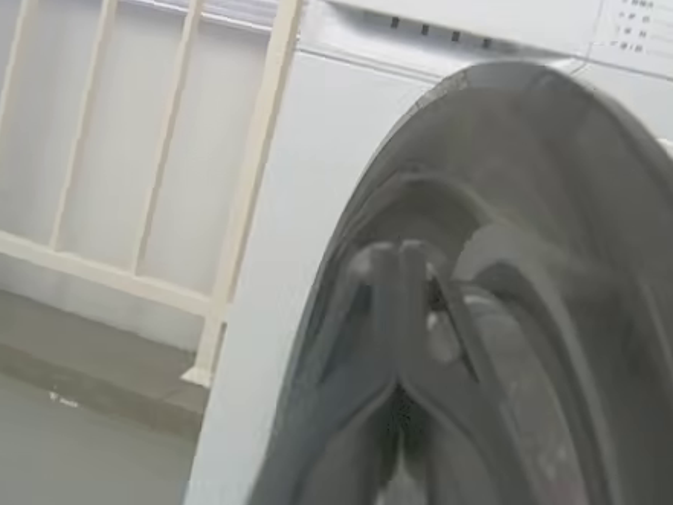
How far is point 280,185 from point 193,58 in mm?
768

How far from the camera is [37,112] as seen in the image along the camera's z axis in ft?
4.255

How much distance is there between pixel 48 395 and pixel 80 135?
43.2 centimetres

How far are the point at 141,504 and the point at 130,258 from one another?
1.308ft

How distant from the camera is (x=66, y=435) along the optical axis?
1206mm

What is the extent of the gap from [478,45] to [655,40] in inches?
4.44

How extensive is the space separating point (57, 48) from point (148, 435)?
0.658 m

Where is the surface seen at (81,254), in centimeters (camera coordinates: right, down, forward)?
(-42.5, 0.2, 131.3)

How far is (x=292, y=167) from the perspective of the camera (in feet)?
1.730

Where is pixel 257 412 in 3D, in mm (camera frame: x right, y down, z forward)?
(-54, 115, 552)

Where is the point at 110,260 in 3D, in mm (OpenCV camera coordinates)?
(-374, 12, 1302)

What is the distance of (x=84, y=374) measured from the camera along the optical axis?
1.239 metres

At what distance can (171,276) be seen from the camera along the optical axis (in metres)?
1.283

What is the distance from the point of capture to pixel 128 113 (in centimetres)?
126.1

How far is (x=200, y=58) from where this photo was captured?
1220 mm

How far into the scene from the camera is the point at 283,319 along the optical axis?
53.9 centimetres

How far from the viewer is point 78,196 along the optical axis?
1.300m
